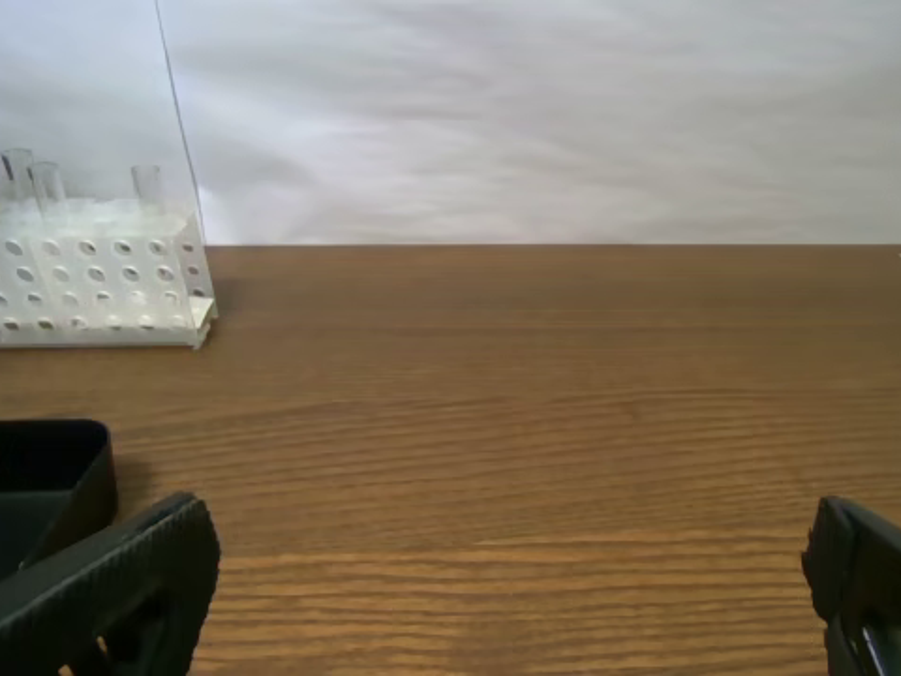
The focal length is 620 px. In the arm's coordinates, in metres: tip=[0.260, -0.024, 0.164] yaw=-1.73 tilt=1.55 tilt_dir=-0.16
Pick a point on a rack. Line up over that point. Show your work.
Rack: at (64, 284)
Spot straight below the gripper: below the picture
Gap right in the picture ≈ -0.298 m
Gap up in the picture ≈ 0.296 m
Picture right, in the arm's axes = (cos(yaw), sin(yaw)) = (cos(-1.73), sin(-1.73)) = (-0.159, -0.987)
Picture up, in the arm's axes = (-sin(yaw), cos(yaw)) = (0.987, -0.159)
Move = gap right × picture right + gap up × picture up = -0.298 × (-0.159, -0.987) + 0.296 × (0.987, -0.159) = (0.340, 0.247) m
Target = tip + move = (0.260, -0.024) + (0.340, 0.247) = (0.600, 0.223) m
Length of the move = √(0.340² + 0.247²) = 0.420 m
Lined up to begin with (within 0.02 m)? 0.420 ≥ 0.02, so no
